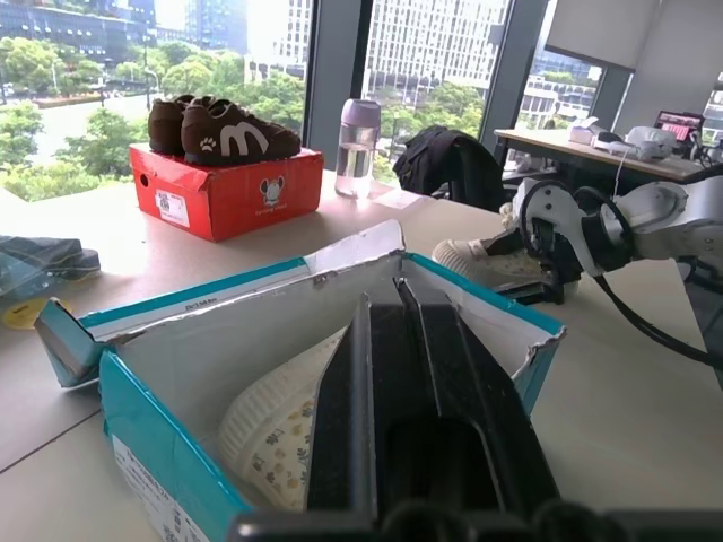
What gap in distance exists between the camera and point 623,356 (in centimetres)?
39.8

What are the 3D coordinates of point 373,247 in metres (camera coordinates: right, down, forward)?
(0.011, -0.021, 0.345)

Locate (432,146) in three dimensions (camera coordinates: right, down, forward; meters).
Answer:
(0.180, -0.319, 1.089)

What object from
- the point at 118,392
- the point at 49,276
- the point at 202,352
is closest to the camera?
the point at 118,392

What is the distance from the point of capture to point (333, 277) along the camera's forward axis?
294 millimetres

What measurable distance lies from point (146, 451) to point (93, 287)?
26.8 centimetres

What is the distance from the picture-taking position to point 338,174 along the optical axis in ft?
2.431

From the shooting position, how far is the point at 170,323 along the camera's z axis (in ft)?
0.730

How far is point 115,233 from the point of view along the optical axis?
0.507 meters

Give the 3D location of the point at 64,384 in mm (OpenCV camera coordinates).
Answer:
(-189, 70, 283)

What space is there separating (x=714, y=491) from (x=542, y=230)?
0.218 metres

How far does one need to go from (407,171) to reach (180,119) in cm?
75.0

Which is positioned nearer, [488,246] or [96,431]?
[96,431]

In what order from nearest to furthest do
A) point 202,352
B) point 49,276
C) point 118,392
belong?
point 118,392 → point 202,352 → point 49,276

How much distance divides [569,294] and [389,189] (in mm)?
409

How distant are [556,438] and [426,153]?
0.904 metres

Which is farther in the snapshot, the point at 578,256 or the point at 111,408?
the point at 578,256

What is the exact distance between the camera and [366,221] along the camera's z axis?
2.121 feet

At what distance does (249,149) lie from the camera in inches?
20.54

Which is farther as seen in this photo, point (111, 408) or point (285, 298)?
point (285, 298)

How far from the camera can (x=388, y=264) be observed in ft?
1.068

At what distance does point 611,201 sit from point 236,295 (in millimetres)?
325

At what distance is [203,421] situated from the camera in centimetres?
24.2
